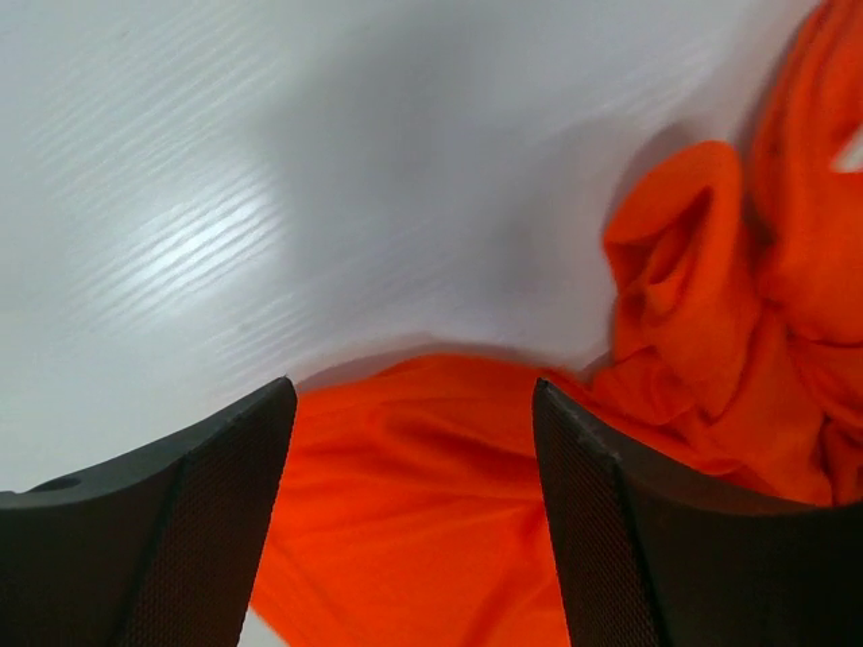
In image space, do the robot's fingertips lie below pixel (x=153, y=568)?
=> no
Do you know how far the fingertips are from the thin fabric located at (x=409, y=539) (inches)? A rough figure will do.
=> approx. 6 inches
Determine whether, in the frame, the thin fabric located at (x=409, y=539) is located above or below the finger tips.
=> below
